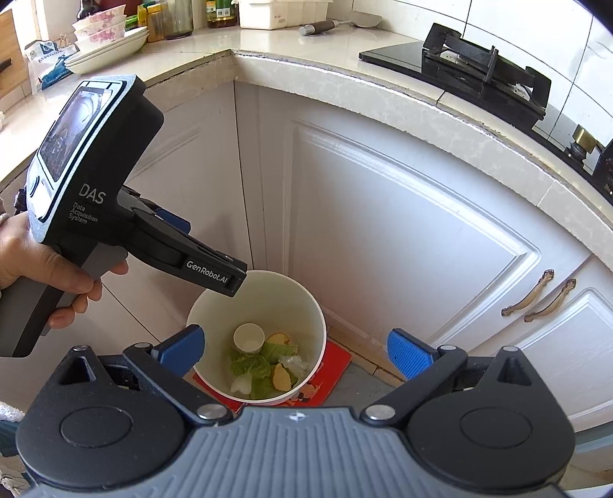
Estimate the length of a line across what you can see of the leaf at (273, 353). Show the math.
Physical span ≈ 7.7 cm
Edges: (260, 352), (292, 355)
Span in pixels = √((292 − 260)² + (355 − 352)²) = 32 px
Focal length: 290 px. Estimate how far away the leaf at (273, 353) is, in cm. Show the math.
Distance from the camera = focal length × physical span ÷ span in pixels = 290 × 7.7 ÷ 32 = 69.8 cm
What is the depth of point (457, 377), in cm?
7.3
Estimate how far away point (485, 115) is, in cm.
24.0
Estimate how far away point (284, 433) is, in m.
0.05
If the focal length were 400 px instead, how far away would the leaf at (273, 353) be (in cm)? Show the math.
Distance from the camera = focal length × physical span ÷ span in pixels = 400 × 7.7 ÷ 32 = 96.2 cm
